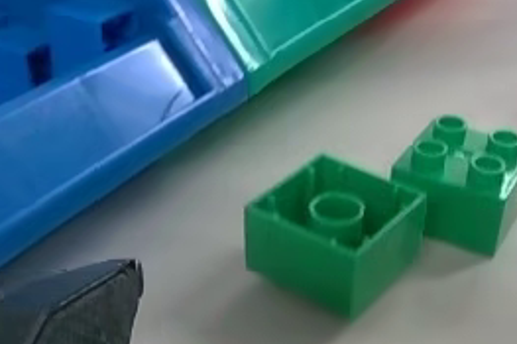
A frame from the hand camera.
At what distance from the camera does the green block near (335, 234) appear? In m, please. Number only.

0.182

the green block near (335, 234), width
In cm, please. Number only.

4.1

